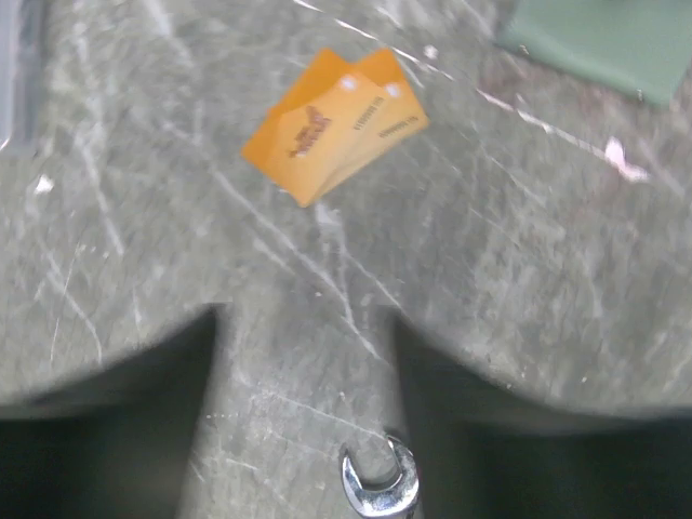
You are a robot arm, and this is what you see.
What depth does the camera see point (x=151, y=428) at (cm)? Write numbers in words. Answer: Eight centimetres.
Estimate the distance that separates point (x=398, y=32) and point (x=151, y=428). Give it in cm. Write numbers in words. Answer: Twenty-eight centimetres.
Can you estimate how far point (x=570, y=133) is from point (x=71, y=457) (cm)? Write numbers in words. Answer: Thirty centimetres.
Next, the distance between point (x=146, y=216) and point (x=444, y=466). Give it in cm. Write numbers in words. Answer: Twenty-six centimetres.
